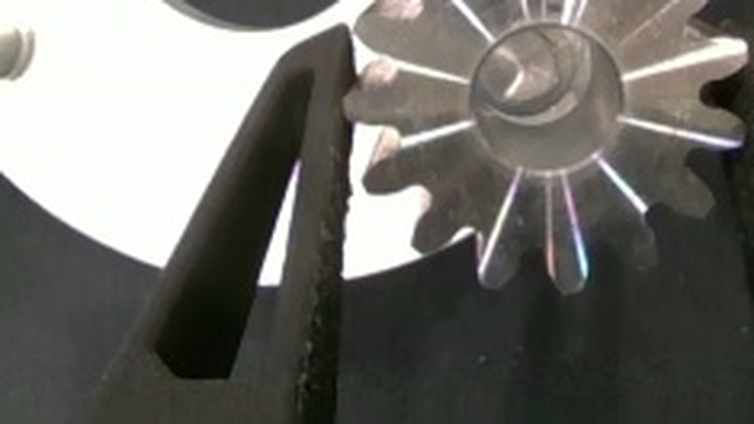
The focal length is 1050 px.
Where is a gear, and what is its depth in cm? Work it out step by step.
Position in the image: (531, 88)
Endpoints: (362, 76), (704, 104)
Apparent size = √((704 − 362)² + (104 − 76)²) = 343 px
Real size ≈ 3.6 cm
Distance from the camera = focal length × real size ÷ apparent size = 1050 × 3.6 ÷ 343 = 11.0 cm
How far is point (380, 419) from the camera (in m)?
0.189
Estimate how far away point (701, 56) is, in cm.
10.7
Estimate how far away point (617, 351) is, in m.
0.180
